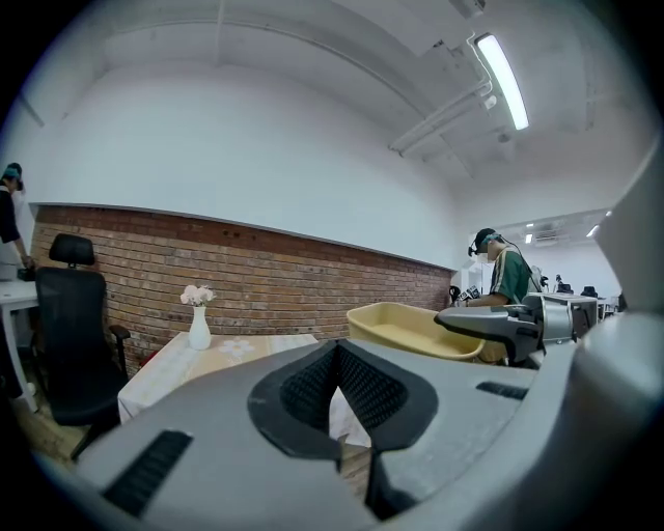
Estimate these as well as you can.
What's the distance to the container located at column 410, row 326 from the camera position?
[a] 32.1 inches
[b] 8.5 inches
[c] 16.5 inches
b
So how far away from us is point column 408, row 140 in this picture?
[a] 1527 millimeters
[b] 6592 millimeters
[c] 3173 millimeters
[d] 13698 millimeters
a
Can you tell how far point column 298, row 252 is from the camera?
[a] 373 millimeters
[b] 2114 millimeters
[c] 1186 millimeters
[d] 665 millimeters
c
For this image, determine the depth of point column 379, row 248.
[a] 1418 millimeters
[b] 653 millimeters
a
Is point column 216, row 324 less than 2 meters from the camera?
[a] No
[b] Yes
b
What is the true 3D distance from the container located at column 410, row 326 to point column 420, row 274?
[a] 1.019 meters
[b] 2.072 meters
b
